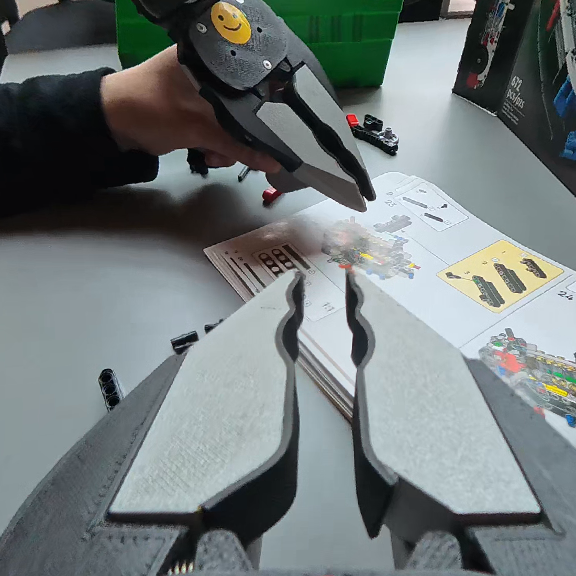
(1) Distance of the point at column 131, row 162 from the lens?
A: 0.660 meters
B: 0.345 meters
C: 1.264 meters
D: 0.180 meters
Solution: B: 0.345 meters
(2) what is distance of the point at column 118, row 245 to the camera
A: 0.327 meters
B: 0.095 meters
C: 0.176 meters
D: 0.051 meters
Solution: A: 0.327 meters
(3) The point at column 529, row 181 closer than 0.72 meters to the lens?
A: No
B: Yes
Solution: B: Yes
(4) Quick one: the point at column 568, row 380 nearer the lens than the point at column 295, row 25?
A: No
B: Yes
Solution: B: Yes
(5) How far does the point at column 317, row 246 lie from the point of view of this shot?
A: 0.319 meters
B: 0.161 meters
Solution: A: 0.319 meters
